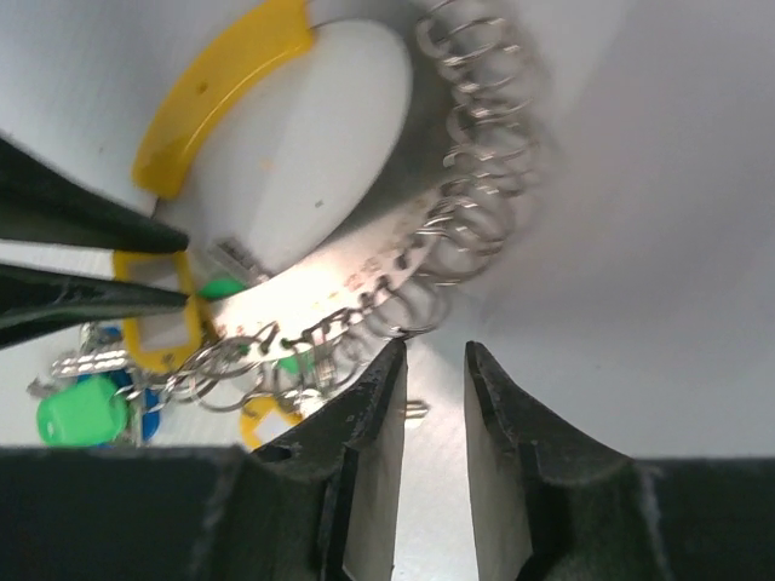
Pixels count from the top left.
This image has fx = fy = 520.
(1) To push the green key located at (81, 416) away from the yellow tag located at (267, 39), should I put my hand on the left or right side of the green key located at (81, 416), as seen from the camera?
Solution: Right
(2) As the wrist camera sees it, which direction, left or right, takes the gripper away from contact with the yellow tag located at (267, 39)?
Solution: Right
(3) Does the green key located at (81, 416) come after or before the image centre in a left-to-right scan?
Solution: Before
